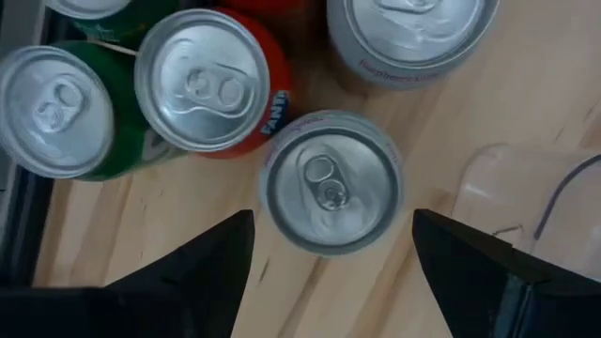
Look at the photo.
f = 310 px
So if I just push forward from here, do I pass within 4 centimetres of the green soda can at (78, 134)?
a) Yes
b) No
b
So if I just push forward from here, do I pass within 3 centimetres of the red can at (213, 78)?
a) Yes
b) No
b
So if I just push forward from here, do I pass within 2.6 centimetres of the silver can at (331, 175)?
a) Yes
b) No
a
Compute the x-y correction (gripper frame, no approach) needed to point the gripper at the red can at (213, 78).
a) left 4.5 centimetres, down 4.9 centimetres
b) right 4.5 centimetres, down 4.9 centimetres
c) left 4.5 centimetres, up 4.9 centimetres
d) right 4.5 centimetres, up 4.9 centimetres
c
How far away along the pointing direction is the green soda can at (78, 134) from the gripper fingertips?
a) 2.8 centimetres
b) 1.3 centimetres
a
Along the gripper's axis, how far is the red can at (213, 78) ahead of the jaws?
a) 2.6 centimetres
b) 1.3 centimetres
a
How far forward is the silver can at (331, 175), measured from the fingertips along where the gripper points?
1.7 centimetres
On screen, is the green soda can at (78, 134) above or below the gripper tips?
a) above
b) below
a
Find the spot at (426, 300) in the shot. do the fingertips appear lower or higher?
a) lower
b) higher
b
